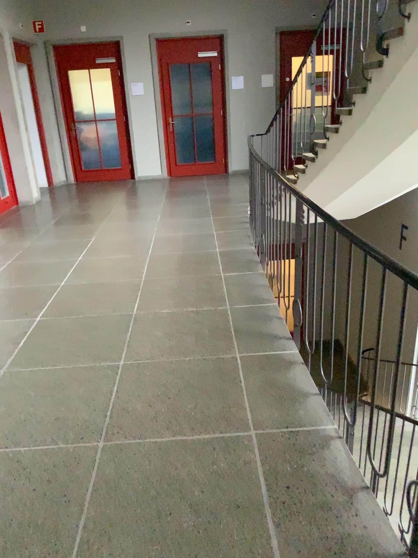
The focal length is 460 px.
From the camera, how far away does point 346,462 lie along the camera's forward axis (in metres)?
1.91

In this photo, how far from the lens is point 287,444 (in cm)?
202

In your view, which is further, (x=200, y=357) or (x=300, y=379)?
(x=200, y=357)

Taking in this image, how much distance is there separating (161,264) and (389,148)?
7.28ft

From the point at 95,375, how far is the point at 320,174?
10.4ft

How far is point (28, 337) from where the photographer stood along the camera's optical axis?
10.0ft

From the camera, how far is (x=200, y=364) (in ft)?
8.79

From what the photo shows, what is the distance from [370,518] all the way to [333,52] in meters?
3.65

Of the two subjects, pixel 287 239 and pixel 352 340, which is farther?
pixel 287 239

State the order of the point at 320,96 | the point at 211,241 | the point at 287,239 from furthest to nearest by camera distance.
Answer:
1. the point at 211,241
2. the point at 320,96
3. the point at 287,239

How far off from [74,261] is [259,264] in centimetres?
179

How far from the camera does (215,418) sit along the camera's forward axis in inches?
87.2

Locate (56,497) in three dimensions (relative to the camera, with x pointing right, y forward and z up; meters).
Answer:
(-0.59, 1.81, -0.88)

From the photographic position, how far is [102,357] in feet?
9.13

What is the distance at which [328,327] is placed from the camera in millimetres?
2217

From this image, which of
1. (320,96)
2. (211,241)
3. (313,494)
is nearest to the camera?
(313,494)

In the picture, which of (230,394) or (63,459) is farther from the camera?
(230,394)

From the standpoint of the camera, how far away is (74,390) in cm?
247

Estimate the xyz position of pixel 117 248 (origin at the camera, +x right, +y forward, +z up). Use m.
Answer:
(-0.94, 4.79, 0.25)

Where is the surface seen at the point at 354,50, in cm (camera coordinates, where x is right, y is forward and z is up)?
(109, 341, 165)

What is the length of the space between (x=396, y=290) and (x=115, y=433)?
4.60ft

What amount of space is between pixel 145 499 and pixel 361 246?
1.27 meters

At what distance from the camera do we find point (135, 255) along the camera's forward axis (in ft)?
15.0
